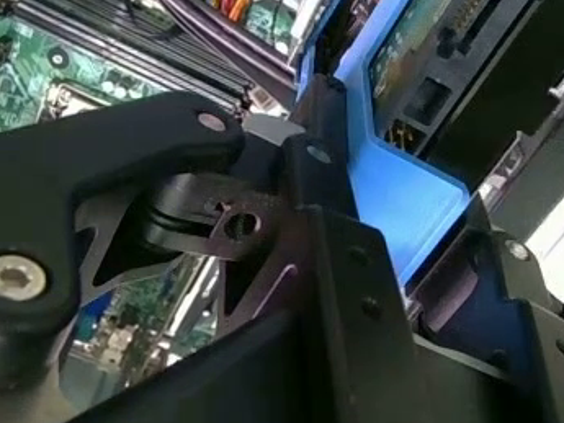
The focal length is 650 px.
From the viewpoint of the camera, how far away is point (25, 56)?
36.8cm

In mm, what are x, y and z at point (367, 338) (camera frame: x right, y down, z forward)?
(10, 15, 77)

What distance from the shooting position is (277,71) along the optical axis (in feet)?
0.934

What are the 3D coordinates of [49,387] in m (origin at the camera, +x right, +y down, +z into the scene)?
(-0.025, 0.019, 0.073)

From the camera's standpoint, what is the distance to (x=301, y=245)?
0.306ft

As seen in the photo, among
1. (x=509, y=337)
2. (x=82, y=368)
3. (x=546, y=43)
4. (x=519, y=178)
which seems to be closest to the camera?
(x=509, y=337)

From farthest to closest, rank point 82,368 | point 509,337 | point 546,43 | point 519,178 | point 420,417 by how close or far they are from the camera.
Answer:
point 82,368, point 519,178, point 546,43, point 509,337, point 420,417

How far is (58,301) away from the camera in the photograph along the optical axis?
6.9 centimetres

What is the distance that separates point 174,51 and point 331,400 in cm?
31.3

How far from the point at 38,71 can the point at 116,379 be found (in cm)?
19.8

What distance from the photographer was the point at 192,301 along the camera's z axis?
36.0 centimetres

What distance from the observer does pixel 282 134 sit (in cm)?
12.6

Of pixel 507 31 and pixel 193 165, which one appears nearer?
pixel 193 165

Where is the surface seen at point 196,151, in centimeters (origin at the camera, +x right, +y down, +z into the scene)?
(-1.3, -1.0, 10.3)

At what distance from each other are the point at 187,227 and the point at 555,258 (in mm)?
392

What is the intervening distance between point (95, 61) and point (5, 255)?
0.316 m

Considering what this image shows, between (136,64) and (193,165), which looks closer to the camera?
(193,165)

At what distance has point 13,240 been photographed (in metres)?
0.073

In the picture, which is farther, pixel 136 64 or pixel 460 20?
pixel 136 64

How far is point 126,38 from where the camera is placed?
353 mm

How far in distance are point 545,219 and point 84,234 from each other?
6.72 inches

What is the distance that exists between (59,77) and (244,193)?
0.299 m

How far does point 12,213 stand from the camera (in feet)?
0.251
